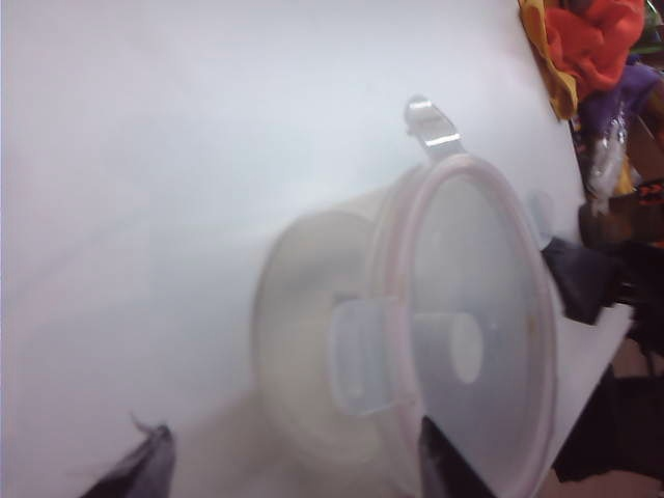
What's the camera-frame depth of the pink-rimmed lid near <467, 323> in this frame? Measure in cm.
22.1 centimetres.
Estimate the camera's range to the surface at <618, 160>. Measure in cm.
70.1 centimetres.
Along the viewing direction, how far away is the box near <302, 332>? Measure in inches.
9.2 inches.
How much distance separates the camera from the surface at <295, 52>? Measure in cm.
26.1 centimetres.
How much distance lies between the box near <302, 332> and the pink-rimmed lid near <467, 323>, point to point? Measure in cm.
8.0 centimetres.
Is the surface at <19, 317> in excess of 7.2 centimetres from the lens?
Yep.
